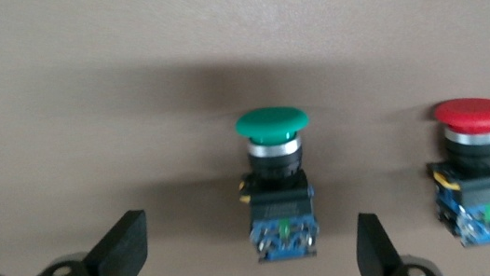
[request] Could you tell me how long the green-capped button at column 273, row 126 is in the real world?
[reply] 38 mm
